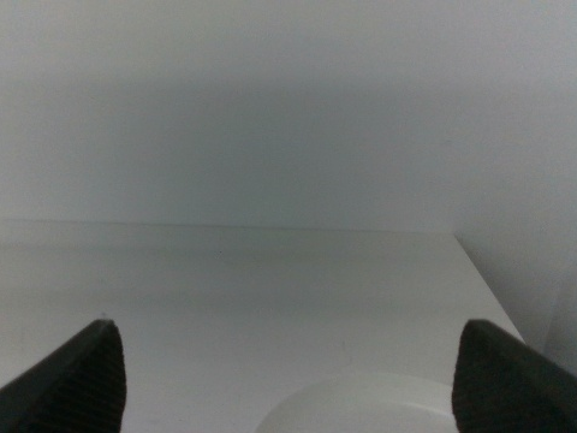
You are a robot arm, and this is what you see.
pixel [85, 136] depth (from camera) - 628 mm
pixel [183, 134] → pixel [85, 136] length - 115 mm
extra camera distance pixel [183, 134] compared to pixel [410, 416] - 254 mm
